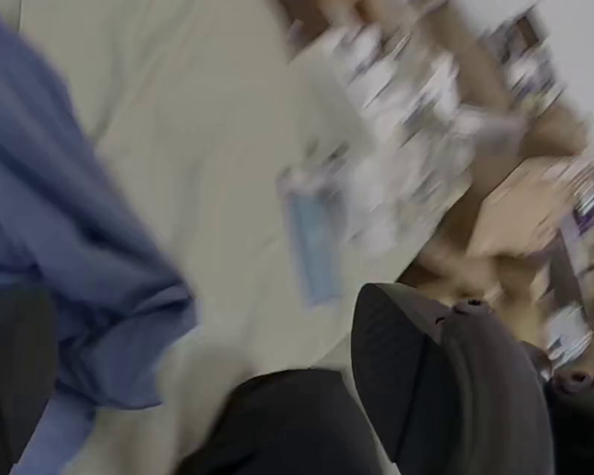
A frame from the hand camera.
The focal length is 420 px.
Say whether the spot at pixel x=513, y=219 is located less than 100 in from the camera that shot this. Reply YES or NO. YES
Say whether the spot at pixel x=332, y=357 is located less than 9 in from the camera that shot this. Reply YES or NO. NO
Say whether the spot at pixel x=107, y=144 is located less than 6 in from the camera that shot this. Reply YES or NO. NO
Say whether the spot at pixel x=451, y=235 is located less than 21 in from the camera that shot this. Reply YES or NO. NO
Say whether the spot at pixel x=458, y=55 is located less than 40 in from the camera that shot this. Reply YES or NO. NO
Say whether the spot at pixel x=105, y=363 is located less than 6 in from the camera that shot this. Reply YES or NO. NO
